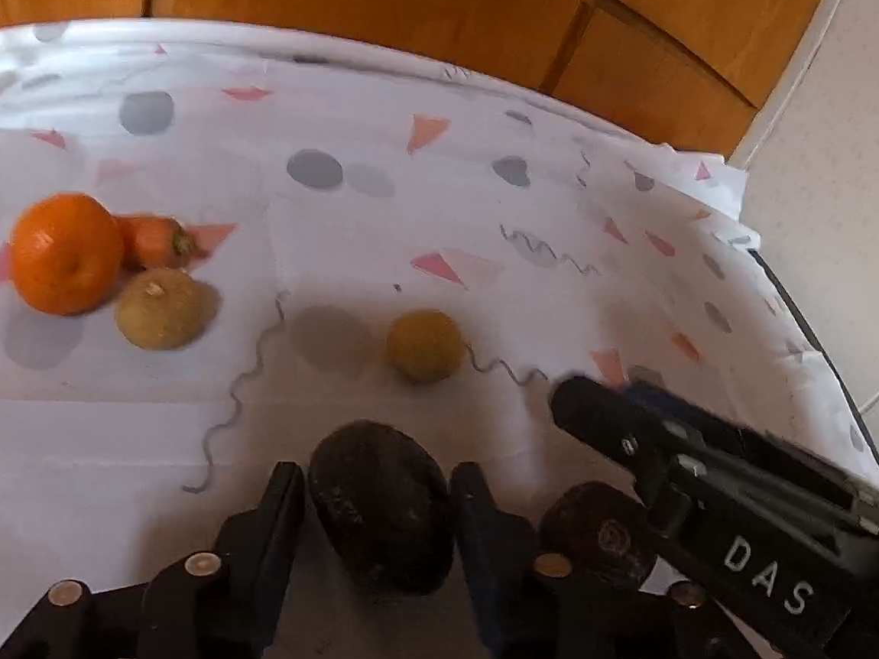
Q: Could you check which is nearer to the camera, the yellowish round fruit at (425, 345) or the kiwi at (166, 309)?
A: kiwi
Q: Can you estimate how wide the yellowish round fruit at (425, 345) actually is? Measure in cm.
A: 2.8
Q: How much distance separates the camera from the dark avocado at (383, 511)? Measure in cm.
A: 9.7
